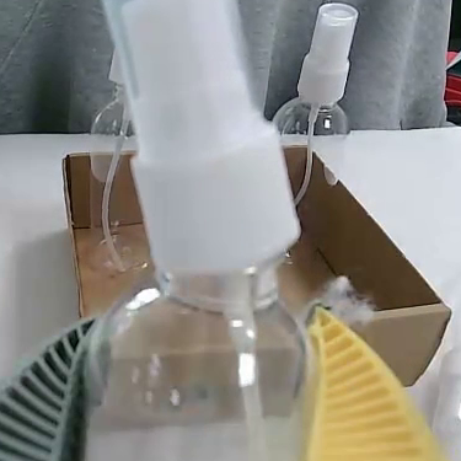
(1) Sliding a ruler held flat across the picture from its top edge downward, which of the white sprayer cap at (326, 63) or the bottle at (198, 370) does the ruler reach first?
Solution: the white sprayer cap
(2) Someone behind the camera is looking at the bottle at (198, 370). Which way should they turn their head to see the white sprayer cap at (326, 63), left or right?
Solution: right
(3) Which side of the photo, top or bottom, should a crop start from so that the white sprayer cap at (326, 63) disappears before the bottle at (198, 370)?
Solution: top
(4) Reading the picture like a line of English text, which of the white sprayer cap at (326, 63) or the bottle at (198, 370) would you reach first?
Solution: the bottle
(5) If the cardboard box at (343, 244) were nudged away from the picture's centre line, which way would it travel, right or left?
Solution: right
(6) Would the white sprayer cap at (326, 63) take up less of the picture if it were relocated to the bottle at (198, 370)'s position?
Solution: no
